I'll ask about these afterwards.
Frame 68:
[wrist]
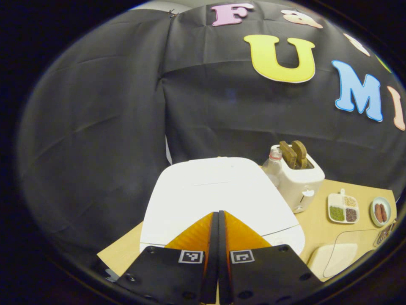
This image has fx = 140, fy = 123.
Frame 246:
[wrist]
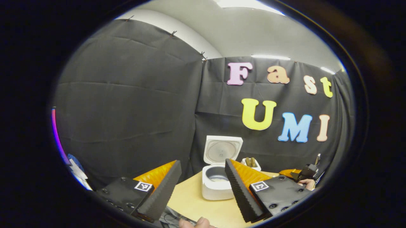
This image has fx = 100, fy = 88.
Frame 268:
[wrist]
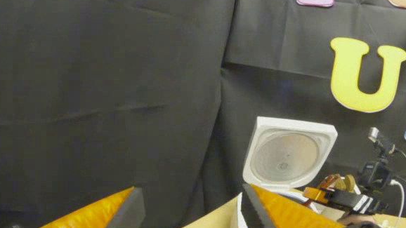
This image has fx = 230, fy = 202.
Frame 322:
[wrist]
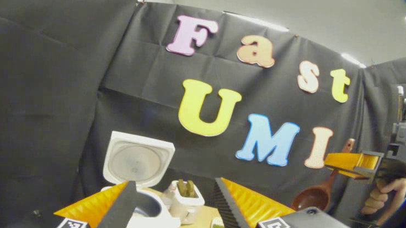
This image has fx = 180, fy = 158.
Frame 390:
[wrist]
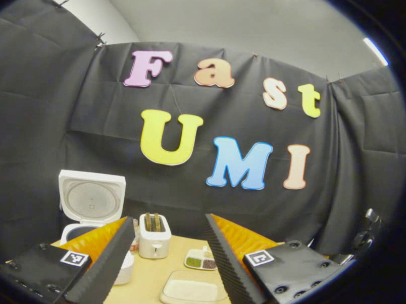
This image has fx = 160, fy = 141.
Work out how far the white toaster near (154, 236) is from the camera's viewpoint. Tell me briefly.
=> Approximately 59.2cm.
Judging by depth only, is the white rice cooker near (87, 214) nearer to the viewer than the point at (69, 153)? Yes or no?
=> yes
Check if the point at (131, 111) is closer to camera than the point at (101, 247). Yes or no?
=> no
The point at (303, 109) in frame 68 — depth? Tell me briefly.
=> I'd estimate 47.0cm.
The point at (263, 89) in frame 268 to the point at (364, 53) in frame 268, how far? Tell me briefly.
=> Approximately 54.9cm.
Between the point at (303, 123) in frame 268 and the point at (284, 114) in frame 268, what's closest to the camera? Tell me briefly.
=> That would be the point at (303, 123) in frame 268.
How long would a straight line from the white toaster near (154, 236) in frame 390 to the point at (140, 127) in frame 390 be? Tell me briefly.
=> That's roughly 71.2cm.
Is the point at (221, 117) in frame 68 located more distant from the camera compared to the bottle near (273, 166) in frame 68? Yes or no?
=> yes
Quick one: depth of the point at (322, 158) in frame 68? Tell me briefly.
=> Close to 49.4cm.
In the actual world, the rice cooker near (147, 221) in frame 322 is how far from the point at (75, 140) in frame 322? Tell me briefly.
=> Straight line: 79.6cm.
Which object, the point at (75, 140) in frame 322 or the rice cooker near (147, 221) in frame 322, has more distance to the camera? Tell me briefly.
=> The point at (75, 140) in frame 322 is the farther one.
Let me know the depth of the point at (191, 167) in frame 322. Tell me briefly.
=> Its depth is about 105.9cm.
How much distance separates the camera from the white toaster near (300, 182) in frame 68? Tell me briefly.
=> It's 29.3cm away.
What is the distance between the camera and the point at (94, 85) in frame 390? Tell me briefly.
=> Close to 91.4cm.
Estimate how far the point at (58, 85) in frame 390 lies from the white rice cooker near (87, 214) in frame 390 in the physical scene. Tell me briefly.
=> Roughly 94.2cm in a straight line.
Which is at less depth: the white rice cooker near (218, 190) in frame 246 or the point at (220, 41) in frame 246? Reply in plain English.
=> The white rice cooker near (218, 190) in frame 246, by the look of it.
